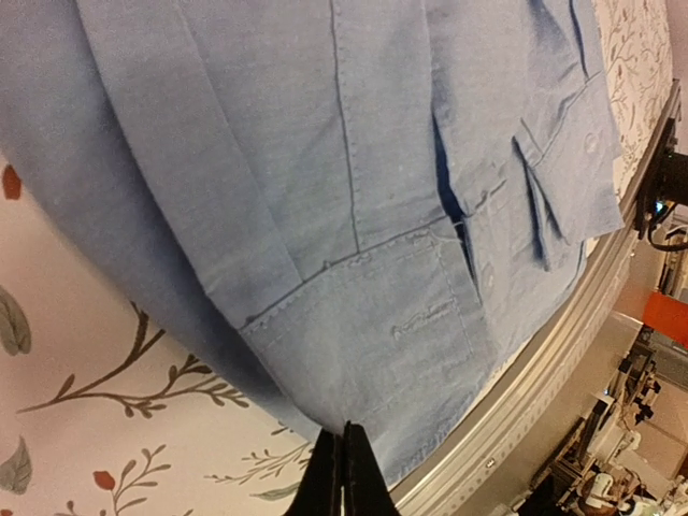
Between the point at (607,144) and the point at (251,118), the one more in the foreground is the point at (251,118).
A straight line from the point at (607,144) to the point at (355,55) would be 17.6 cm long.
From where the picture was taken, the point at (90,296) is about 7.7 cm away.
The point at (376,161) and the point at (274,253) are 3.9 cm apart.
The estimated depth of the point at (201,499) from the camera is 11.7 cm.
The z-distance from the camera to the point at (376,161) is 10.1 cm.
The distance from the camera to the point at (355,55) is 8.6 cm.
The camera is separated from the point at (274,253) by 8.7 cm.
